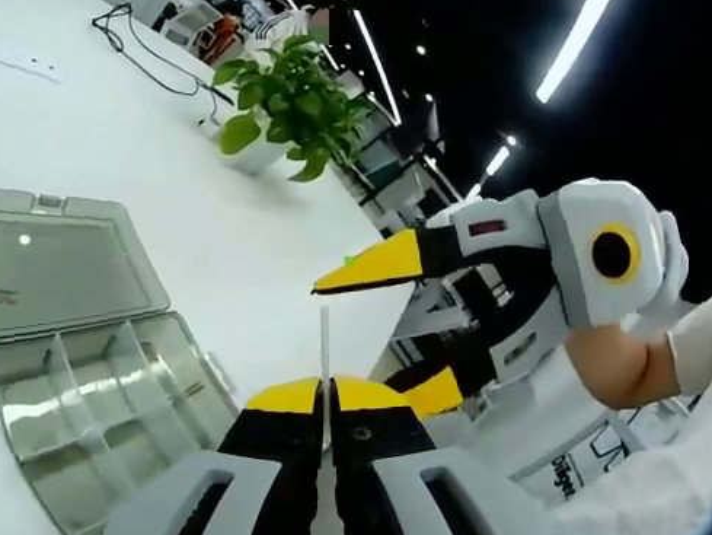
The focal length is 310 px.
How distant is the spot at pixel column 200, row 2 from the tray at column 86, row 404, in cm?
295 cm.
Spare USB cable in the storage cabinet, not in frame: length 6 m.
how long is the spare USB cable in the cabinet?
The spare USB cable is 6 m long.
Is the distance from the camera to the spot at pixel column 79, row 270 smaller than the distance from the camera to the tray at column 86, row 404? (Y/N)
N.
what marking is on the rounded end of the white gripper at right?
It has a black circle with a yellow ring around it.
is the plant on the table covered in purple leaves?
No, its leaves are green.
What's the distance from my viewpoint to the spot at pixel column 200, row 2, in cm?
159 cm.
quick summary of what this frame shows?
Two grippers with yellow-tipped jaws are over a white table with an open clear compartment box and a potted plant, in a room with strip lights.
